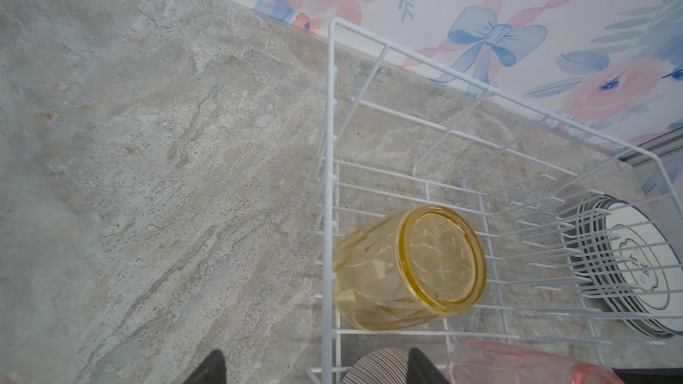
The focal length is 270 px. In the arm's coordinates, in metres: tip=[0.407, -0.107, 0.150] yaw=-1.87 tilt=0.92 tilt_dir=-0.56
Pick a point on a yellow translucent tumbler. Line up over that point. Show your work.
Yellow translucent tumbler: pixel (408, 263)
Where the gripper would land: (257, 349)
Error right in the picture ≈ 0.065 m
Error up in the picture ≈ 0.043 m
Picture right, in the arm's axes = (cos(yaw), sin(yaw)) = (cos(-1.87), sin(-1.87)) = (-0.295, -0.956)
Picture up, in the arm's axes = (-sin(yaw), cos(yaw)) = (0.956, -0.295)
Move = error right × picture right + error up × picture up = 0.065 × (-0.295, -0.956) + 0.043 × (0.956, -0.295) = (0.022, -0.075) m
Goal = tip + move = (0.407, -0.107) + (0.022, -0.075) = (0.429, -0.182) m
Length of the move = √(0.022² + (-0.075)²) = 0.078 m
Lined up before the move (within 0.02 m)? 0.078 ≥ 0.02, so no
